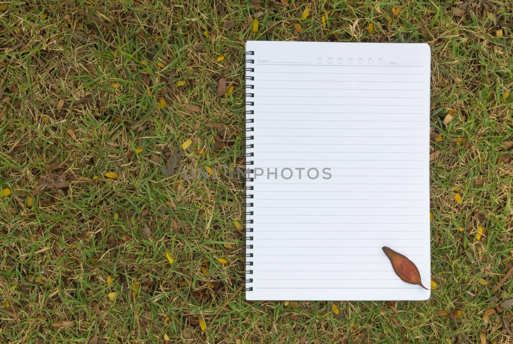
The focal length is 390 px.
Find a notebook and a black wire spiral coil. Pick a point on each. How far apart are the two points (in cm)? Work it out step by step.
Notebook: pixel (335, 170), depth ≈ 42.0 cm
Black wire spiral coil: pixel (250, 162), depth ≈ 41.8 cm
Offset across the image ≈ 9.3 cm
Depth offset = 42.0 - 41.8 = 0.2 cm
Straight-line distance = √(offset across the image² + depth offset²) = √(9.3² + 0.2²) = 9.3 cm
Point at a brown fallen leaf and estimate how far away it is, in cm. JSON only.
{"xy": [404, 267], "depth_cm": 41.7}
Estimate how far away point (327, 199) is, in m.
0.421
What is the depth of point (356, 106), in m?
0.420
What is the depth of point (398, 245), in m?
0.423
